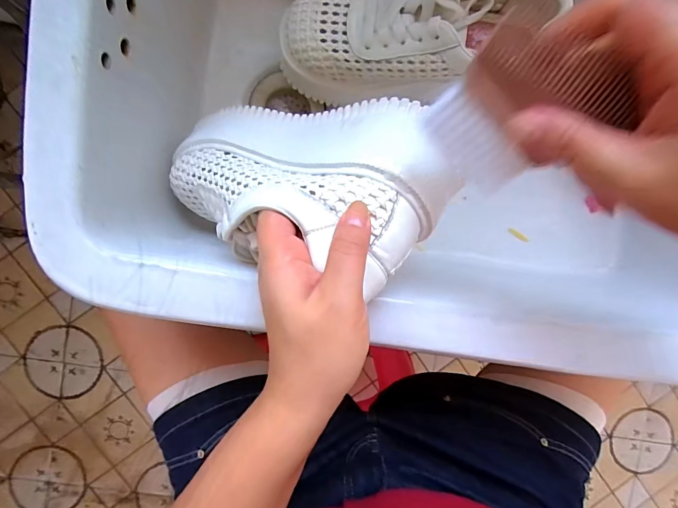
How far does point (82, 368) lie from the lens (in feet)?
2.994

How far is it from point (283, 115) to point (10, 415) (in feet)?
3.573

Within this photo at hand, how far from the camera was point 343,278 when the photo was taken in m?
0.189

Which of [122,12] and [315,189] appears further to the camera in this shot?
[122,12]

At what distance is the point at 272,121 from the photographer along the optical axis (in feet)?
0.961

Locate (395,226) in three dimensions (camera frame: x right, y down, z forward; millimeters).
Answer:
(33, -16, 218)

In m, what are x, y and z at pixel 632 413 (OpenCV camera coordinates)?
(0.798, 0.433, 1.019)

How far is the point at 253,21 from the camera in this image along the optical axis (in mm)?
442

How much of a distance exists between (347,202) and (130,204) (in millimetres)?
192

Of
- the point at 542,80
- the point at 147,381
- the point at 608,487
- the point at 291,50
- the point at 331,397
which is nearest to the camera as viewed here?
the point at 542,80

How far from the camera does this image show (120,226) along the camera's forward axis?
0.926 feet

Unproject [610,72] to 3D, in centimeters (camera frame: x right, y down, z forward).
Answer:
(11.1, -7.4, 15.3)

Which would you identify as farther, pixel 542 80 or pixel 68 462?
pixel 68 462

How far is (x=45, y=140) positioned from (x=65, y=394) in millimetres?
921

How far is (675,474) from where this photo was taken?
1.034 m

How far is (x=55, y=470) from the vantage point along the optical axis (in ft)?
3.043

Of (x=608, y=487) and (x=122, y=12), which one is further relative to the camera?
(x=608, y=487)

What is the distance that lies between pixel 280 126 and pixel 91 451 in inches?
41.39

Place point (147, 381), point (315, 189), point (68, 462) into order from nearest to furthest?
point (315, 189) < point (147, 381) < point (68, 462)

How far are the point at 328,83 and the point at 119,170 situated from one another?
0.666 feet

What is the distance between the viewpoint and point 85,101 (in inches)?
9.67

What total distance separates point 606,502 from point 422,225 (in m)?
1.261

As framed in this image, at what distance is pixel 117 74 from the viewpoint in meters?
0.274
